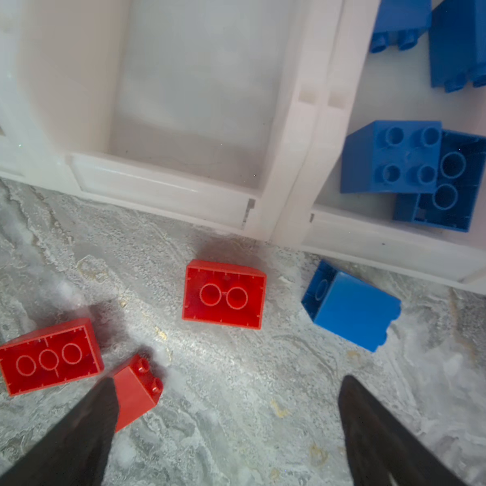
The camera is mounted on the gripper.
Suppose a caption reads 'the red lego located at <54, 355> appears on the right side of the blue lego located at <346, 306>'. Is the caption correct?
no

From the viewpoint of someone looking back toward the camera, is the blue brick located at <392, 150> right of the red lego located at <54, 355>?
no

